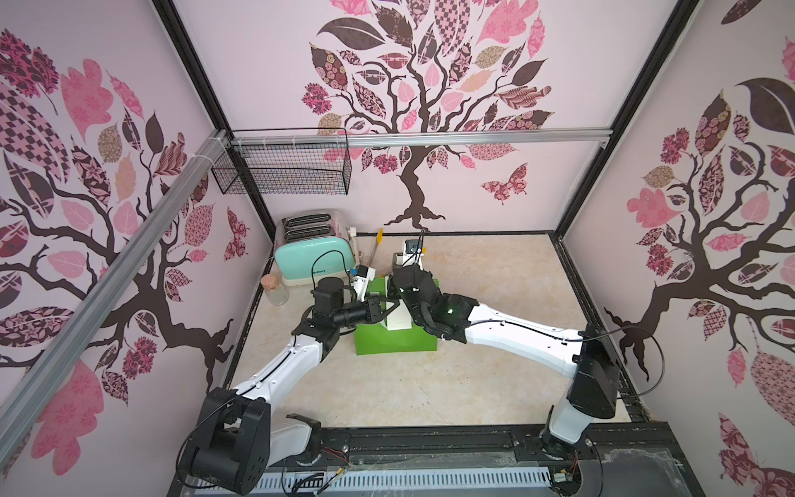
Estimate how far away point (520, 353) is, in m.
0.502
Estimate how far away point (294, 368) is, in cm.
52.5
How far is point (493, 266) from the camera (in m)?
1.135
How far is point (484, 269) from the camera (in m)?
1.120
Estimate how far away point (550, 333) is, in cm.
47.9
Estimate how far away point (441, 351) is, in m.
0.917
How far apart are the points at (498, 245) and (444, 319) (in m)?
0.747
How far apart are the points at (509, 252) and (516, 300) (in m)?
0.217
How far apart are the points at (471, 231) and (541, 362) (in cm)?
84.8
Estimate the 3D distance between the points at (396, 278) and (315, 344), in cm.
20.5
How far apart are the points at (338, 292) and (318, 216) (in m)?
0.468
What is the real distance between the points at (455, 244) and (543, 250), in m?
0.345
